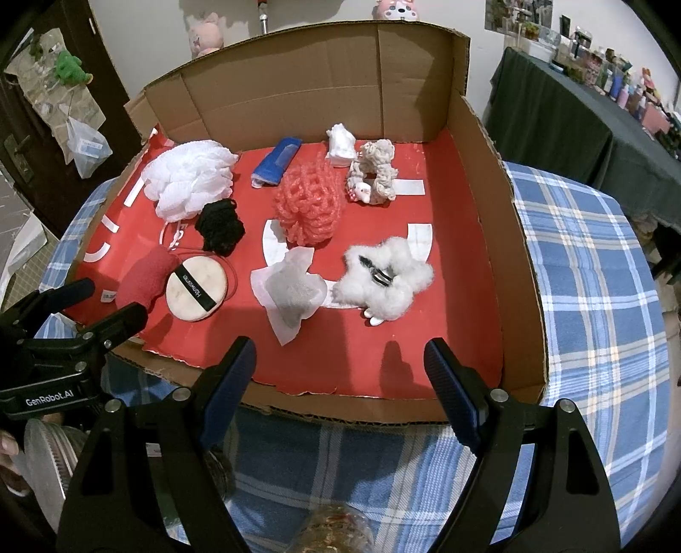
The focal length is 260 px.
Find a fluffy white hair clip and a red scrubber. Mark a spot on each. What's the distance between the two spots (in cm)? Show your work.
Fluffy white hair clip: pixel (381, 281), depth ≈ 16.6 cm
Red scrubber: pixel (143, 285), depth ≈ 17.9 cm
Gap in the image plane ≈ 19.4 cm
Depth gap = 17.9 − 16.6 = 1.3 cm
Distance = √(gap in the image plane² + depth gap²) = √(19.4² + 1.3²) = 19.4 cm
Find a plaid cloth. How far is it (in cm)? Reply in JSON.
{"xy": [405, 477], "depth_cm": 11.4}
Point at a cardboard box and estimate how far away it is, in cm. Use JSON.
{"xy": [391, 79], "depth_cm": 19.6}
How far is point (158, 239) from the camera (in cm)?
23.2
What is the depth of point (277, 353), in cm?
16.1
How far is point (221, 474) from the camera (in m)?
0.122
